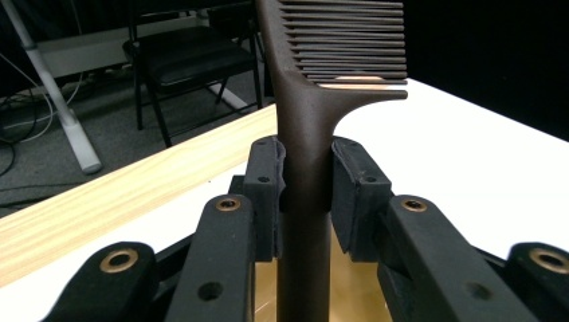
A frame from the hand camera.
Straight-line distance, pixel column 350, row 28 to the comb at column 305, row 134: 44 millimeters.
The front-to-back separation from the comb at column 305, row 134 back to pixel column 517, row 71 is 762 millimeters.
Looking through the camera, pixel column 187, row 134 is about 1381 millimeters away.
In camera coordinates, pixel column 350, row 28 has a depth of 107 millimeters.
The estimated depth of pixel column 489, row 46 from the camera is 893 millimeters.
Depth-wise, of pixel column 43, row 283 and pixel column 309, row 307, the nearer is pixel column 309, row 307.
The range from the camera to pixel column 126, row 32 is 1356 millimeters.
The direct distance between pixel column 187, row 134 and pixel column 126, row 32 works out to 553 millimeters.
